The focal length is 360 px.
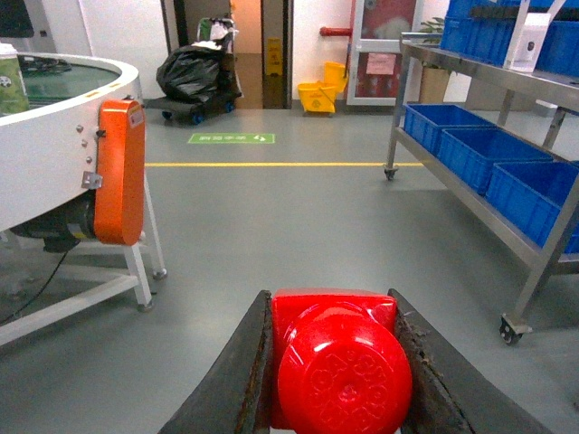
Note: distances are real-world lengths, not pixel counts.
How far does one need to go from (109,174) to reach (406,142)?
5.768 feet

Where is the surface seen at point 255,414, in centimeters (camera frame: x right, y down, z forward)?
(-0.7, 3.3, 6.2)

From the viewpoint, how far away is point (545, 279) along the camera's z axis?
121.4cm

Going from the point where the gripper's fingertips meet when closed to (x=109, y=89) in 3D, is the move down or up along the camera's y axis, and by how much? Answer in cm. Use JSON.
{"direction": "up", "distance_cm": 46.6}

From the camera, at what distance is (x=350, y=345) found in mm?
71

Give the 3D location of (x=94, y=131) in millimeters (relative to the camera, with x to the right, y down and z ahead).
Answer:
(-580, -275, 1053)

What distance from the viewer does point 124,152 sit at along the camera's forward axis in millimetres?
1078

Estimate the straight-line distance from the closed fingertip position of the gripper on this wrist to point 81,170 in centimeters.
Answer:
112.9

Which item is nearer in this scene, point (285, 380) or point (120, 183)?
point (285, 380)

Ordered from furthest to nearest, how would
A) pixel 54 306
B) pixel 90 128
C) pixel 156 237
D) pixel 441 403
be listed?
pixel 156 237 > pixel 54 306 > pixel 90 128 > pixel 441 403

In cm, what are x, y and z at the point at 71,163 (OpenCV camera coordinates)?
(-60.9, -17.2, 99.3)

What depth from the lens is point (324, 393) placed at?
0.228ft

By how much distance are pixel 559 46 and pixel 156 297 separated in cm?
190.6

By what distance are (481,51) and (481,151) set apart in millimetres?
521

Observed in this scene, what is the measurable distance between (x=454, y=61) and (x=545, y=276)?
1.081 metres

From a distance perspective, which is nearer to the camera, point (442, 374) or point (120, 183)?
point (442, 374)

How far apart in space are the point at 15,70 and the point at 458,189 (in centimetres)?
167.6

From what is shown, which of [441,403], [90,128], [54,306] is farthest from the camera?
[54,306]

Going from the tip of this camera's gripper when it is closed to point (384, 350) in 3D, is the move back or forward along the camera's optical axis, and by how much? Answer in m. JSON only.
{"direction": "back", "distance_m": 0.029}

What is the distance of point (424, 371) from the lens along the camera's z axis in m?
0.068

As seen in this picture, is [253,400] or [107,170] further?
[107,170]

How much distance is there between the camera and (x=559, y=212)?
1.163m

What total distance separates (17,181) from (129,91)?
553 mm

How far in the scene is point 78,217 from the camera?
3.583ft

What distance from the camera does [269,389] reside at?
0.065m

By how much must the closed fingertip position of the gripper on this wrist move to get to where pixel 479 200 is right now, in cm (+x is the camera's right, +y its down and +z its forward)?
(77.8, -13.3, 144.3)

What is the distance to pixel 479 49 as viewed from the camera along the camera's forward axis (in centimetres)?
172.7
